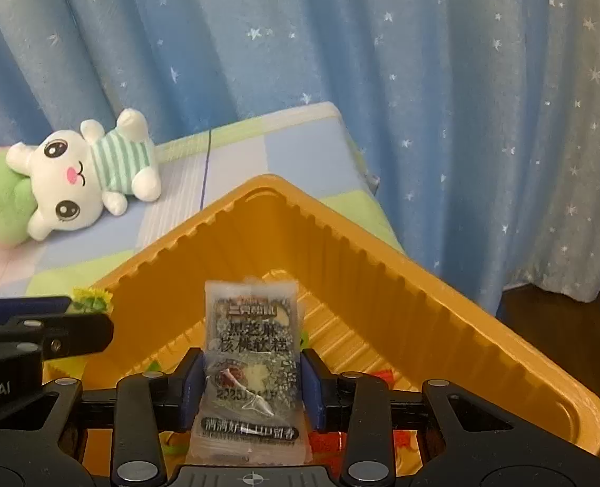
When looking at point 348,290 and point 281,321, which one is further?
point 348,290

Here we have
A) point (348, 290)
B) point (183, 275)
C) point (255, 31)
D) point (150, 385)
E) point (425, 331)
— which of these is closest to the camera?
point (150, 385)

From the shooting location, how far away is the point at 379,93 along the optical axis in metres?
0.66

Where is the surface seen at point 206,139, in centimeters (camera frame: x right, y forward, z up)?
(-12.6, 52.5, 14.5)

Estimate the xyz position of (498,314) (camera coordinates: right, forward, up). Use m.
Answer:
(0.596, 1.062, -0.200)

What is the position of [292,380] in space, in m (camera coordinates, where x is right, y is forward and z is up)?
(-0.002, 0.129, -0.047)

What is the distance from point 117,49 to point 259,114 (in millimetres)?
246

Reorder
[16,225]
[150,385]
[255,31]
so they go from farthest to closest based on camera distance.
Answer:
[255,31] → [16,225] → [150,385]

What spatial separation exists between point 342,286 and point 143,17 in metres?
0.54

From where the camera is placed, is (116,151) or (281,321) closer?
(281,321)

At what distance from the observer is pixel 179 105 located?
0.63 meters

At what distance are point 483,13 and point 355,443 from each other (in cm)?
63.5

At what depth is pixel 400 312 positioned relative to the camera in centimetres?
20.6

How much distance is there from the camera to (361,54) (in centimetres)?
60.4

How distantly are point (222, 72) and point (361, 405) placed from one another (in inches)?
23.81

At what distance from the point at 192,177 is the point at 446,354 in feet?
1.19

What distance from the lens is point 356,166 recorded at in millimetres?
405

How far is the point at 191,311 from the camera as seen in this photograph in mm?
279

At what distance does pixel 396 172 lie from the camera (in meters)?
0.76

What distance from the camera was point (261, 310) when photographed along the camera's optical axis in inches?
5.82

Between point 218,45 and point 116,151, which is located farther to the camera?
point 218,45

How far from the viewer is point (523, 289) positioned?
1.10 metres

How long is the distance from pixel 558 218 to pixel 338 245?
95.5cm
